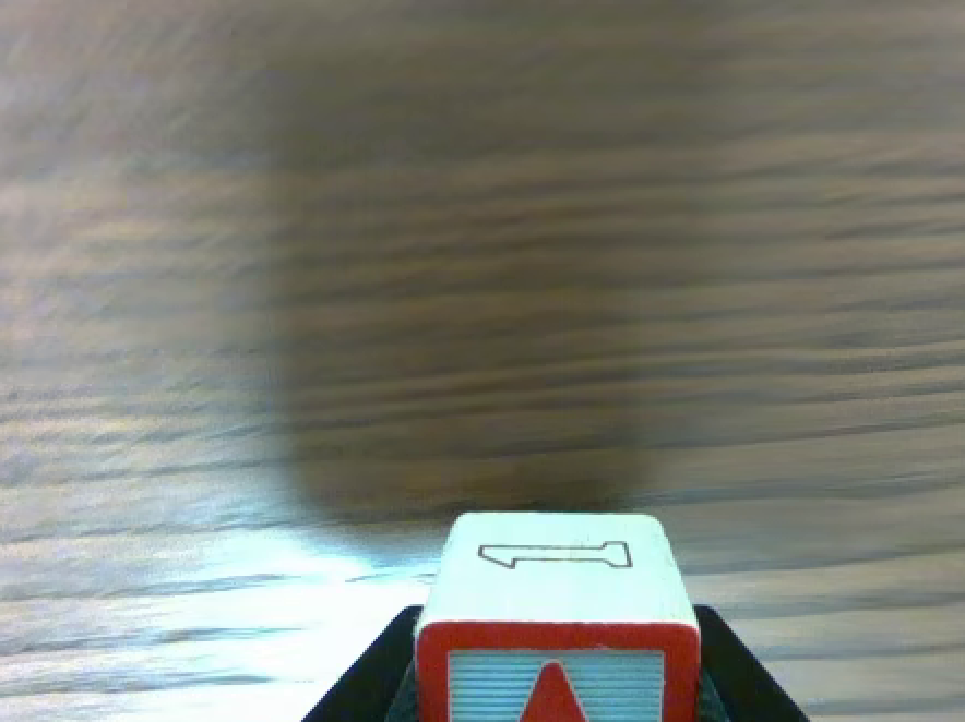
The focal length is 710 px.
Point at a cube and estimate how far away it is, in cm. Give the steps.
Position in the image: (557, 633)
Edges: (415, 648), (699, 648)
Size in the image = 699 - 415 = 284 px
True size: about 2.9 cm
Depth = focal length * true size / size in the image = 710 * 2.9 / 284 = 7.2 cm
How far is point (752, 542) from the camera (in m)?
0.120
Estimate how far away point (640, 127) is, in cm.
10.6
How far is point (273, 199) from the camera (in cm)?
10.3
